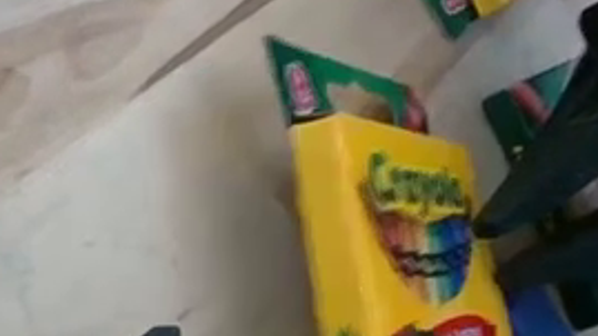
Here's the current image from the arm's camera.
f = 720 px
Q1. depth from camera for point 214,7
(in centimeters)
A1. 15.8 centimeters.

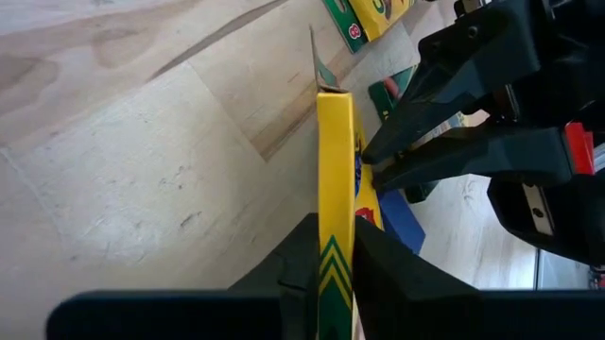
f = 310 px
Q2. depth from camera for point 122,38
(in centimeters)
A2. 8.2 centimeters.

